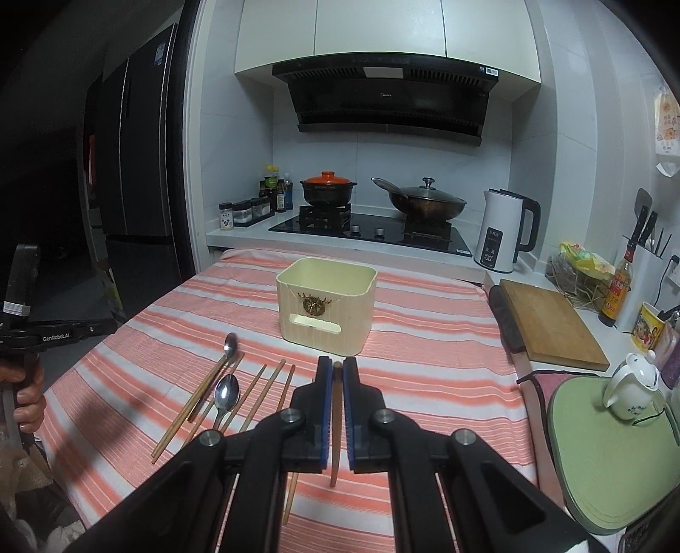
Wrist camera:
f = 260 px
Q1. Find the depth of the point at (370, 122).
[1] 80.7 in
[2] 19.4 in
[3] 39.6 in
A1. 3

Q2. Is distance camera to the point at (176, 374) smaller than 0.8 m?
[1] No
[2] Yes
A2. 2

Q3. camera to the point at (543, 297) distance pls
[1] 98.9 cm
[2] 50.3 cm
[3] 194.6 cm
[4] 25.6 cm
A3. 2

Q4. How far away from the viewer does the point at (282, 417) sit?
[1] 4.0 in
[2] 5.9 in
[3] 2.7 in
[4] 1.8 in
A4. 3

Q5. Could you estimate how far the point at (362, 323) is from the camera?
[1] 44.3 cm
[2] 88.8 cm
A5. 1

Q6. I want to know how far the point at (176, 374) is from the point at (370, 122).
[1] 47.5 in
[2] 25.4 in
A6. 1

